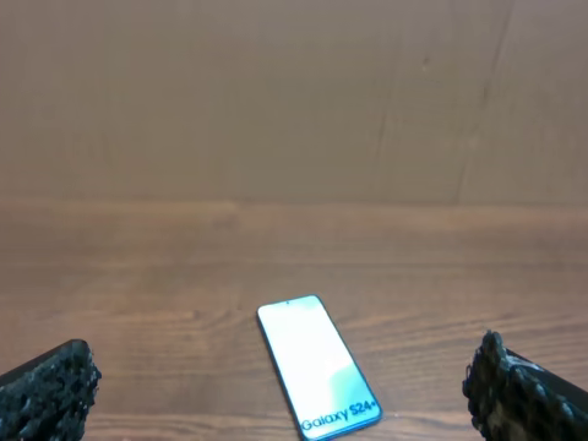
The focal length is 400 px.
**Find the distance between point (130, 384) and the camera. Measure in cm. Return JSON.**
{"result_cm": 36.8}

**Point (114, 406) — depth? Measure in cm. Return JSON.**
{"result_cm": 34.9}

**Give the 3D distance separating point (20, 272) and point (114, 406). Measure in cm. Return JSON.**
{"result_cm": 25.0}

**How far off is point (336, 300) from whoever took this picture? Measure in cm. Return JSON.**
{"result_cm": 47.2}

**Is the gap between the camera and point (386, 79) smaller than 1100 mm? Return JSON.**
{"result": true}

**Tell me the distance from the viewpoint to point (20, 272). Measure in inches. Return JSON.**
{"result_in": 19.2}

